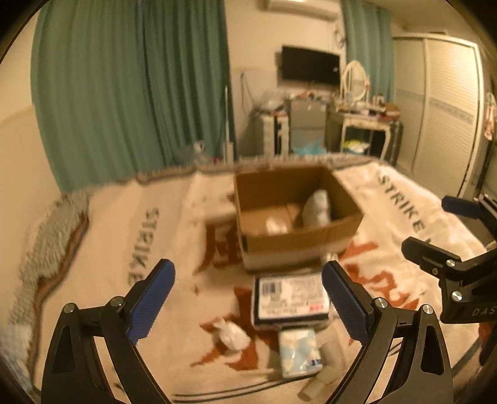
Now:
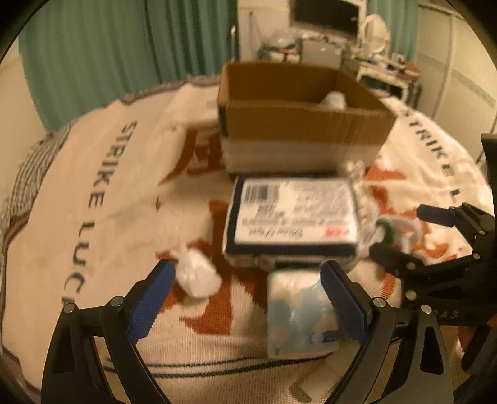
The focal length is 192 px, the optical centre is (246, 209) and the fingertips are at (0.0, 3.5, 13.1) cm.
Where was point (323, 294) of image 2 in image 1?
[310, 341]
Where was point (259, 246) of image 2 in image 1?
[272, 319]
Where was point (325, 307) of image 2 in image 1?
[312, 347]
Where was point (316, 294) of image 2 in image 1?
[307, 341]
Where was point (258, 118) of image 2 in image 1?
[266, 242]
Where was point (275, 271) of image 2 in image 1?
[282, 330]
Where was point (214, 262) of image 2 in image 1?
[244, 329]
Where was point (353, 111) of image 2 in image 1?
[328, 225]
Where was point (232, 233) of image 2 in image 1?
[256, 313]
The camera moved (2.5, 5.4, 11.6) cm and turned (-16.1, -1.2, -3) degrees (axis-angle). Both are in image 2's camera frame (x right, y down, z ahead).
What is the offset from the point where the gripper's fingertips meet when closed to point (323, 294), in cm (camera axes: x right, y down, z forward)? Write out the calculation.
Match in image 1: (310, 341)
Lens distortion: too large to triangulate
Depth by eye ≈ 12.8 cm
Right of the camera ≈ 5.9 cm
Down from the camera ≈ 6.5 cm
Offset = (right, down, depth) − fingertips = (5.9, 6.5, 12.8) − (0.0, 3.5, 13.1) = (5.9, 3.0, -0.3) cm
Would the fingertips close on that exact spot? no
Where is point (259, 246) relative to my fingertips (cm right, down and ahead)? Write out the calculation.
Match in image 1: (272, 319)
Lens distortion: too large to triangulate
Depth by eye ≈ 14.3 cm
Right of the camera = (x − centre x) × depth ÷ focal length = (259 − 246) × 14.3 ÷ 192 = 1.0 cm
Down from the camera = (y − centre y) × depth ÷ focal length = (246 − 209) × 14.3 ÷ 192 = 2.8 cm
Offset = (right, down, depth) − fingertips = (1.0, 2.8, 14.3) − (0.0, 3.5, 13.1) = (1.0, -0.7, 1.2) cm
Would the fingertips close on that exact spot? maybe
